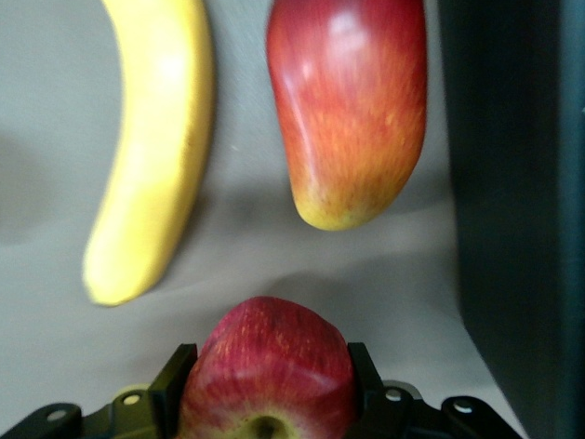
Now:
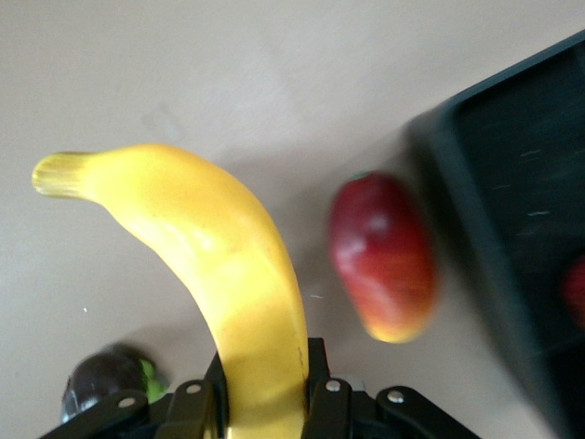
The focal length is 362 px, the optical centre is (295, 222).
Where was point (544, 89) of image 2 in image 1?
out of view
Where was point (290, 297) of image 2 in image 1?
moved
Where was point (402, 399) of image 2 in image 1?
on the gripper
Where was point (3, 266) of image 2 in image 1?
out of view
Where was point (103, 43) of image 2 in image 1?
out of view
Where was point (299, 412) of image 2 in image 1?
moved
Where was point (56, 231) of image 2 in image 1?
out of view
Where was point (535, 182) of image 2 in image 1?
out of view
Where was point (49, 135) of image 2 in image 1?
out of view
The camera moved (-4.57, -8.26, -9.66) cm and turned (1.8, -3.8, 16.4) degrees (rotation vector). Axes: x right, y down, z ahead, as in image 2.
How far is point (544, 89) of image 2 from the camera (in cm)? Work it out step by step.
In image 1: out of view, so can't triangulate
Estimated depth: about 24.6 cm
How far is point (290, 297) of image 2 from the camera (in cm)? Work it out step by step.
In image 1: it moved, so can't triangulate
Estimated depth: about 12.2 cm
